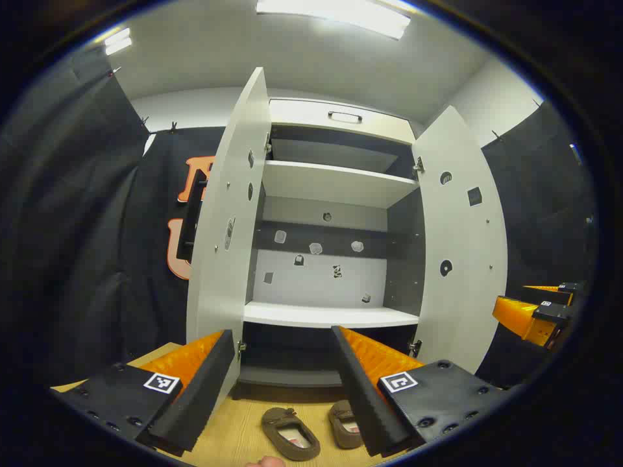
i need the depth for point 280,120
Reply in plain English. Answer: Measured from the camera, point 280,120 is 59.6 centimeters away.
i need the depth for point 154,193
Reply in plain English. Answer: Point 154,193 is at a depth of 90.0 centimeters.
the camera and point 381,157 less than 160 centimeters apart? Answer: Yep.
